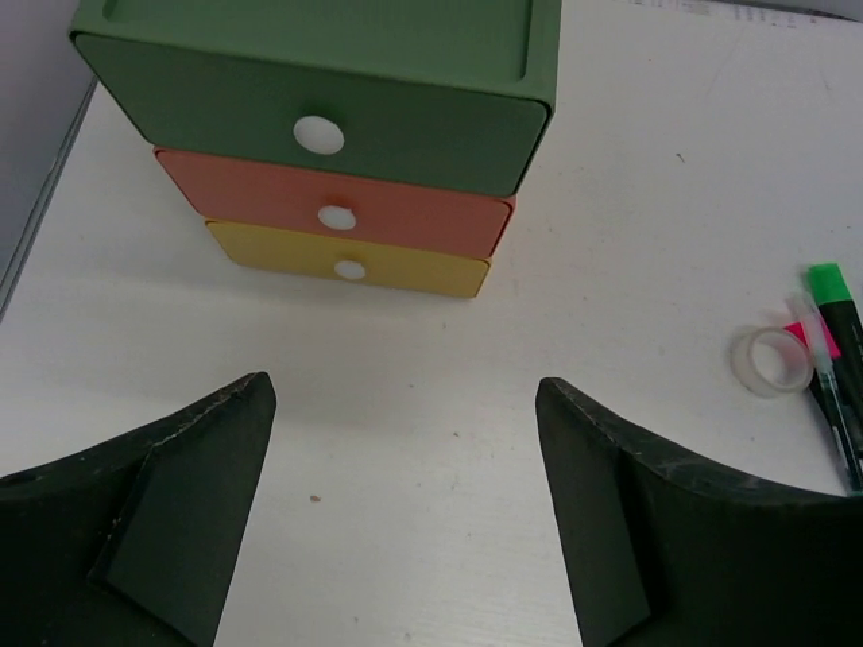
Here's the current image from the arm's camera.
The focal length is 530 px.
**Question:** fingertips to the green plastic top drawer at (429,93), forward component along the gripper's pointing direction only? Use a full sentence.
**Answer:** Looking down the gripper's axis, the fingertips are behind the green plastic top drawer at (429,93) by 0.115 metres.

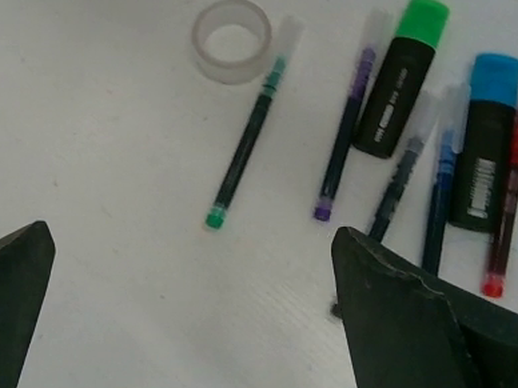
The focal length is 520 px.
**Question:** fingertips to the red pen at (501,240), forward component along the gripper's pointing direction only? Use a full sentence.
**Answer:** Looking down the gripper's axis, the fingertips are behind the red pen at (501,240) by 0.069 metres.

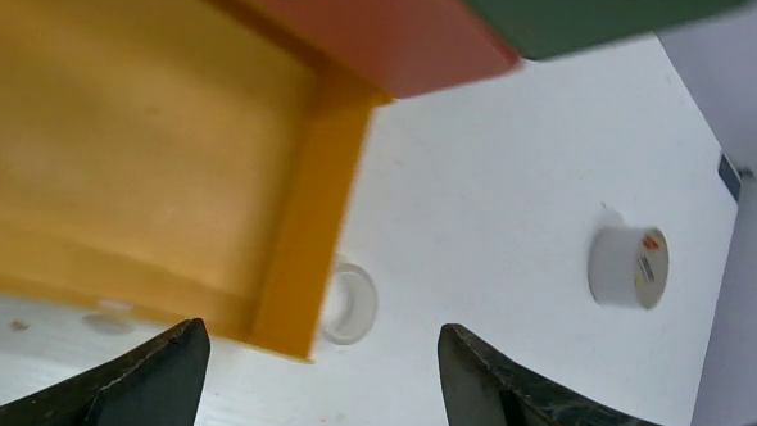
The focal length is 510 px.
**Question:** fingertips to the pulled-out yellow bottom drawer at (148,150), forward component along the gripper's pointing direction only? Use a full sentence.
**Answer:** Looking down the gripper's axis, the fingertips are behind the pulled-out yellow bottom drawer at (148,150) by 0.128 metres.

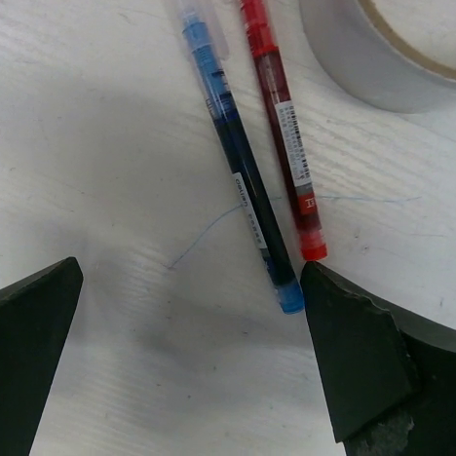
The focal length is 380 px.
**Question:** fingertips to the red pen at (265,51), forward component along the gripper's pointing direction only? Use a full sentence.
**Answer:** Looking down the gripper's axis, the fingertips are behind the red pen at (265,51) by 0.048 metres.

